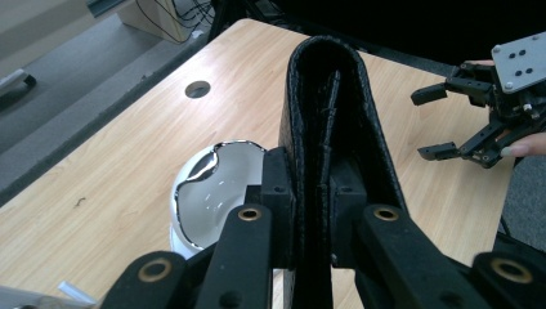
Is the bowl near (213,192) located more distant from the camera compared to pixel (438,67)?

no

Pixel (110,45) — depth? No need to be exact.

Around 167 centimeters.

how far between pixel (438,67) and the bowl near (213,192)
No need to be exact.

Looks like 136 centimeters.

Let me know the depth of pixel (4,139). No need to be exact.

130 centimeters or so.

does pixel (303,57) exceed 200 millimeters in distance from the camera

no

